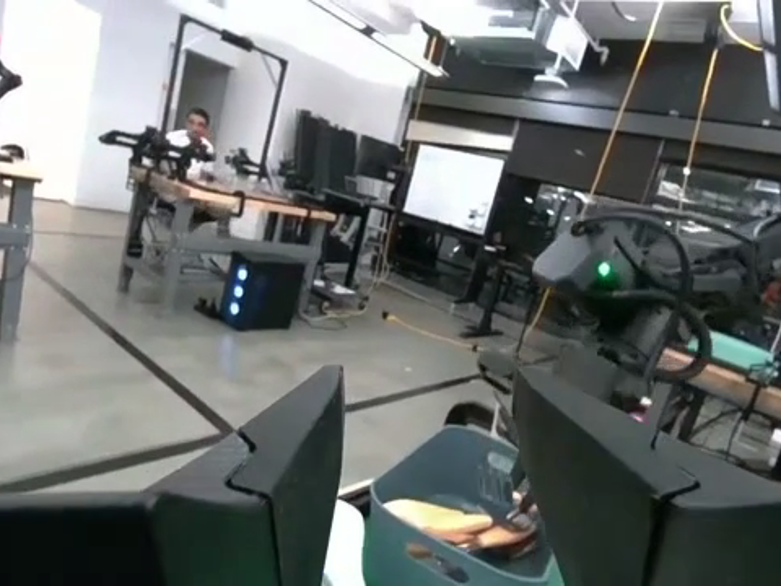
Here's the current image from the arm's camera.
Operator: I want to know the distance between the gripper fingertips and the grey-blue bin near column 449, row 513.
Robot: 36.2 centimetres
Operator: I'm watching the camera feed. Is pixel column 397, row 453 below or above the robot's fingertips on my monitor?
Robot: below
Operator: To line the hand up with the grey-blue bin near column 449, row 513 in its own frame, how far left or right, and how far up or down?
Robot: right by 4.5 centimetres, down by 25.8 centimetres
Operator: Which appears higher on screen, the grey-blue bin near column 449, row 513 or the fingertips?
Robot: the fingertips
